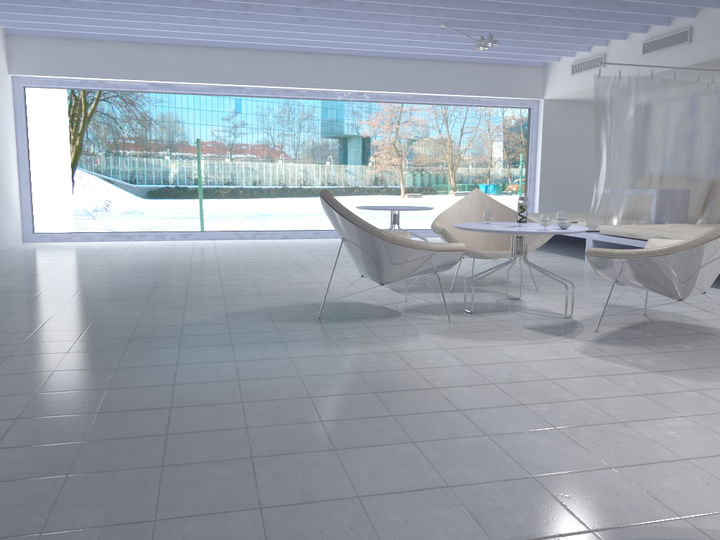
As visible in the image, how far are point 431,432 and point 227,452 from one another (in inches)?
25.7

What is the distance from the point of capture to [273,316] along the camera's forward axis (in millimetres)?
3735

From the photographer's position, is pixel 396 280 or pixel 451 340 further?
pixel 396 280

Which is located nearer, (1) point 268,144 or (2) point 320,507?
(2) point 320,507

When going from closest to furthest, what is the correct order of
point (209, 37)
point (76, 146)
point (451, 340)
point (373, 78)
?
1. point (451, 340)
2. point (209, 37)
3. point (373, 78)
4. point (76, 146)

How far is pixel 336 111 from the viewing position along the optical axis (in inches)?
397

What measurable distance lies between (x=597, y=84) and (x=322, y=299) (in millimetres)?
3782

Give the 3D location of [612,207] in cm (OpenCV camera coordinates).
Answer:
(258, -63, 636)

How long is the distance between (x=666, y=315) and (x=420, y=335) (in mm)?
1683

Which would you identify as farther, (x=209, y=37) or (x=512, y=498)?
(x=209, y=37)

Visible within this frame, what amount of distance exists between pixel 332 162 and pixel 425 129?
1705mm

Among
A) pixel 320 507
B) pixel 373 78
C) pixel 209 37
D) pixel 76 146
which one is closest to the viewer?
pixel 320 507

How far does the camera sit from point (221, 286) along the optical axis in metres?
4.74

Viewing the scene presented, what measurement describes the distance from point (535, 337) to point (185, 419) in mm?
1914

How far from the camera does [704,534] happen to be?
1458 mm

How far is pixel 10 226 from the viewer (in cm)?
725

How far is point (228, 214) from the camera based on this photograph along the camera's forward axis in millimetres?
9907

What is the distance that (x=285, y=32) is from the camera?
7.32m

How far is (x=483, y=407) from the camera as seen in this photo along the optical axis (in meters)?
2.26

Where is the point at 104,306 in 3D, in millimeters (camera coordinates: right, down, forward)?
(-1618, 234, 3948)

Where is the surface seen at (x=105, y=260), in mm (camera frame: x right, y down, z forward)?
(-2518, -94, 6161)

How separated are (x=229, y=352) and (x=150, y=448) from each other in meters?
1.06

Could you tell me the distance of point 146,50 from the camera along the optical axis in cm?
766
